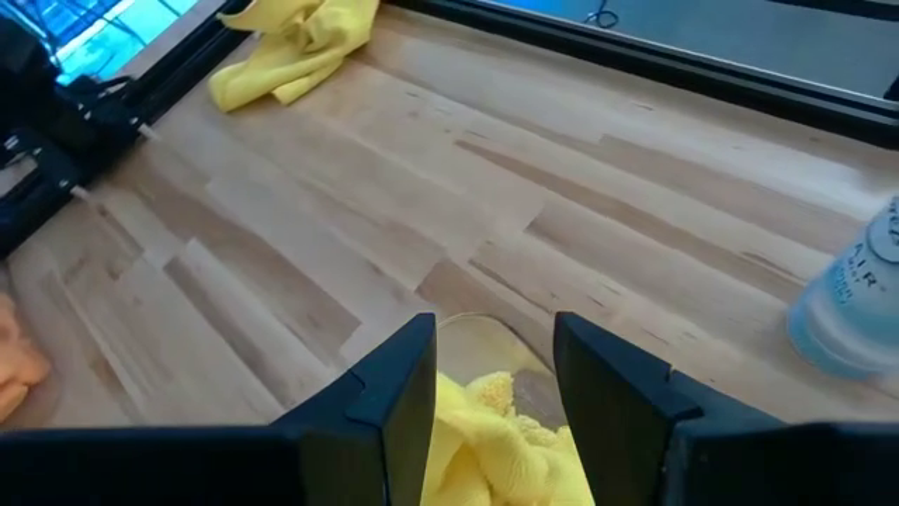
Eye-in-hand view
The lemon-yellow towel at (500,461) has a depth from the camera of 19.1 cm.
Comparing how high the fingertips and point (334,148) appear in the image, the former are lower.
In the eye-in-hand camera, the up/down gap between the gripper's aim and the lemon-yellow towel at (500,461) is 9.4 cm down.
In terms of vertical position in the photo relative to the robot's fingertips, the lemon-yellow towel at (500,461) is further down.
